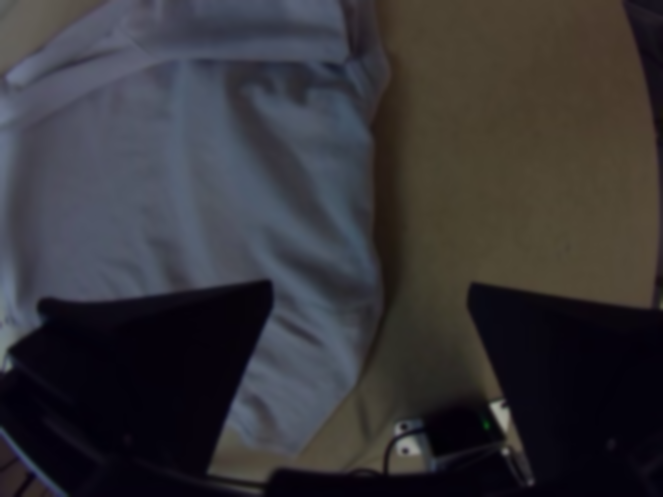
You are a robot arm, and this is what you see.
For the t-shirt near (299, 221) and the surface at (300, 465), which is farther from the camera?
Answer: The surface at (300, 465)
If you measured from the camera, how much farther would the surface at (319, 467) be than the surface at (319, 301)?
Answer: Around 50 mm
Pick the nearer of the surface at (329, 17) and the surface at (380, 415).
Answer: The surface at (329, 17)
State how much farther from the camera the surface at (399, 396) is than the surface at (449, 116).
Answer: Around 53 mm
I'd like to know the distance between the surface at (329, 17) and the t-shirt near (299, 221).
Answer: Around 144 mm
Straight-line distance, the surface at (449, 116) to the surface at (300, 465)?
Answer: Around 367 mm
